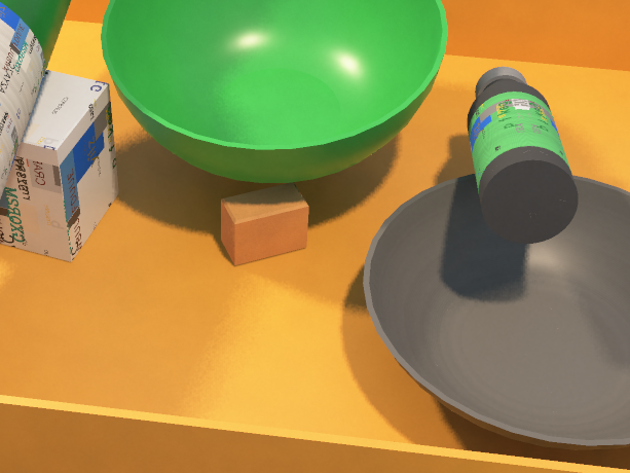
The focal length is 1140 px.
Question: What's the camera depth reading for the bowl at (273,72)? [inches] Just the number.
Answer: 27.6

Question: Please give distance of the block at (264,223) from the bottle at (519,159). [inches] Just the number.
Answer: 5.7

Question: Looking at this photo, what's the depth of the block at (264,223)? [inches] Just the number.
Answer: 24.0

